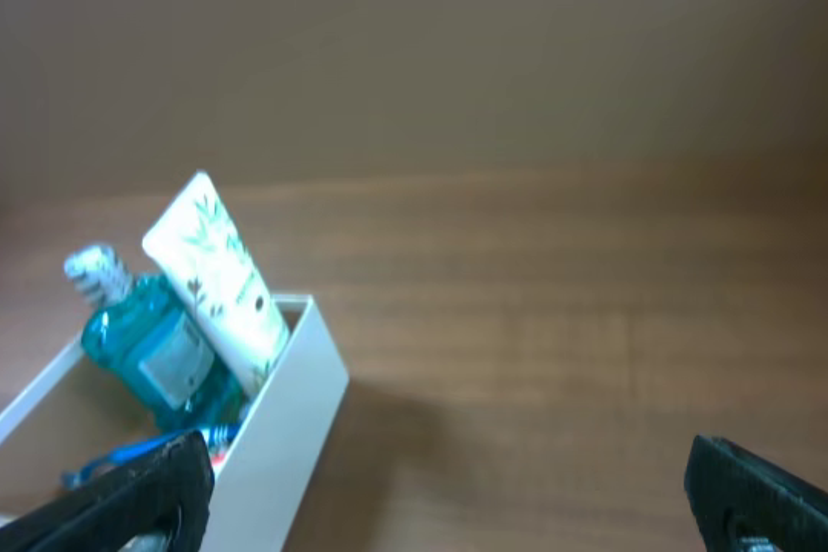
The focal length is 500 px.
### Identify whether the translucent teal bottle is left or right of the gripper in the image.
left

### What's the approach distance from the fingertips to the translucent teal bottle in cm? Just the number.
23.0

